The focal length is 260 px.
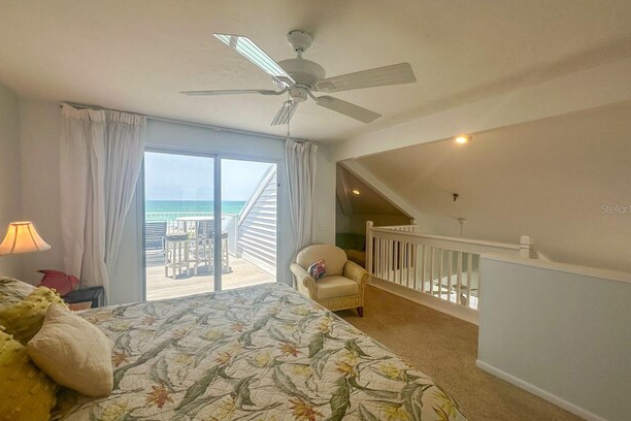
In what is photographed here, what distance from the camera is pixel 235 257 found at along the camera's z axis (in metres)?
3.81

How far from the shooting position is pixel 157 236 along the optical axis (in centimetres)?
321

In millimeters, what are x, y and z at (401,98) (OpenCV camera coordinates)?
(770, -998, 2303)

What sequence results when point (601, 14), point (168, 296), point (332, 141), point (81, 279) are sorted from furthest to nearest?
point (332, 141), point (168, 296), point (81, 279), point (601, 14)

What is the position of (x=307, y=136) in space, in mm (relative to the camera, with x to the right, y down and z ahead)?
(-106, -1060, 3736)

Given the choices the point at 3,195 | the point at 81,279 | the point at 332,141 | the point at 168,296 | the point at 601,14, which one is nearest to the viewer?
the point at 601,14

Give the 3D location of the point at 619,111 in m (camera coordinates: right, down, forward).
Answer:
(2.33, -0.75, 1.95)

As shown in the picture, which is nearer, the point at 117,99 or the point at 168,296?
the point at 117,99

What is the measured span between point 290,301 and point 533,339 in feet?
6.12

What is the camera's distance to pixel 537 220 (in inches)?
130

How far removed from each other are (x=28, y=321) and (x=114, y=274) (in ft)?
6.39

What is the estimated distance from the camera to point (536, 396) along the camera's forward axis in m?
1.89

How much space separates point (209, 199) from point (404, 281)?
3.18 metres

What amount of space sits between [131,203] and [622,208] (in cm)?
516

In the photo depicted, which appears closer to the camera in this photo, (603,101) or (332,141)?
(603,101)

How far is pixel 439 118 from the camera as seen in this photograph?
8.56 ft

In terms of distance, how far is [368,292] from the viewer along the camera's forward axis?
4124 millimetres

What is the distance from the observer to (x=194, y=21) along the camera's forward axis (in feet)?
4.58

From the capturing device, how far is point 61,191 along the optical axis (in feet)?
8.58

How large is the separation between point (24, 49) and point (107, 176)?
4.35ft

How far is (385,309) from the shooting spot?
3.46 m

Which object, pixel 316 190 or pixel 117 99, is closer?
pixel 117 99

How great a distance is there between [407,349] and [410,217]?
9.66ft
